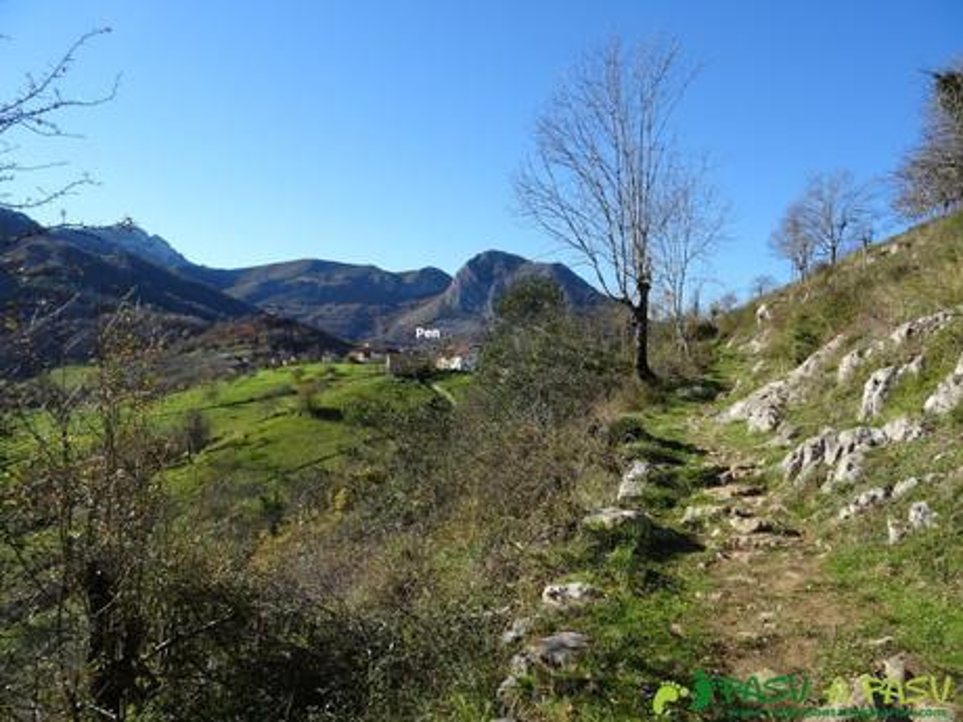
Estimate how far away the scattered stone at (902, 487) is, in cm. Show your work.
Edge pixels: (890, 494), (918, 480)
True size ≈ 28.1 cm
Apparent size = √((918 - 890)² + (494 - 480)²) = 31 px
Focal length ≈ 730 px
Depth = focal length · true size / apparent size = 730 · 28.1 / 31 = 661.7 cm
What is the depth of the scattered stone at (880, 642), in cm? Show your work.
Edge pixels: (866, 644), (894, 639)
True size ≈ 17.9 cm
Apparent size = √((894 - 866)² + (644 - 639)²) = 28 px
Depth = focal length · true size / apparent size = 730 · 17.9 / 28 = 466.7 cm
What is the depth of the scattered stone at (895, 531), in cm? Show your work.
Edge pixels: (893, 518), (893, 545)
True size ≈ 21.7 cm
Apparent size = 545 - 518 = 27 px
Depth = focal length · true size / apparent size = 730 · 21.7 / 27 = 586.7 cm
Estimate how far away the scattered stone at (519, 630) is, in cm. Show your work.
Edge pixels: (503, 645), (531, 617)
True size ≈ 30.5 cm
Apparent size = √((531 - 503)² + (645 - 617)²) = 40 px
Depth = focal length · true size / apparent size = 730 · 30.5 / 40 = 556.6 cm
